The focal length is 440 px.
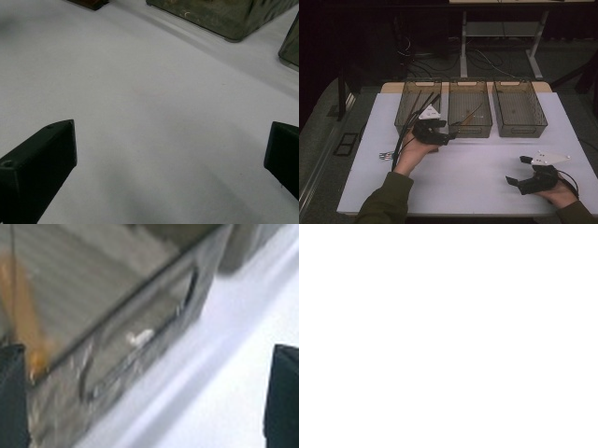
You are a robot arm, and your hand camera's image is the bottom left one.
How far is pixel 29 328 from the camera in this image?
24.3 cm

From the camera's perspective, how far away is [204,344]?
0.261 meters

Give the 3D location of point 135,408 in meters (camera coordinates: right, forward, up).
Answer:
(-0.008, 0.225, -0.037)

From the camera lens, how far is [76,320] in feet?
0.837

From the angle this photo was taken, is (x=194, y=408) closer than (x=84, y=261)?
Yes

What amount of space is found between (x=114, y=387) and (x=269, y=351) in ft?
0.347

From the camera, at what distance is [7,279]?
0.265 meters

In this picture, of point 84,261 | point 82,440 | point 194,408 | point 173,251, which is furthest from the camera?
point 84,261

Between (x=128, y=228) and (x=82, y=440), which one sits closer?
(x=82, y=440)

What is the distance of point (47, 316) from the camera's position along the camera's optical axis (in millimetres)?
254

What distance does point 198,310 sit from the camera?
260 millimetres

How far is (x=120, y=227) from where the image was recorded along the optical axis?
27.7 cm

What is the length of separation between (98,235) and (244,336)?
11.5cm

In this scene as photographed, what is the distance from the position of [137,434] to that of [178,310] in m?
0.065

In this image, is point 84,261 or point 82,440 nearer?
point 82,440

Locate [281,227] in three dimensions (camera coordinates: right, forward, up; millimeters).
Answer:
(97, 342, 81)

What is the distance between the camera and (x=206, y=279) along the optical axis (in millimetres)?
236

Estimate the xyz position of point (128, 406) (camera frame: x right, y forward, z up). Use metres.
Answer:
(-0.011, 0.225, -0.036)

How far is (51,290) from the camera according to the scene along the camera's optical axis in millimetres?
268

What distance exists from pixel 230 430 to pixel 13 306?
13.9 centimetres

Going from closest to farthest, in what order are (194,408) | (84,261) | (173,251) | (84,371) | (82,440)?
(84,371) → (82,440) → (194,408) → (173,251) → (84,261)

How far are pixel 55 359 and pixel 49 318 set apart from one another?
0.118 metres

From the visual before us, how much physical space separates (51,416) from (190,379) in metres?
0.101
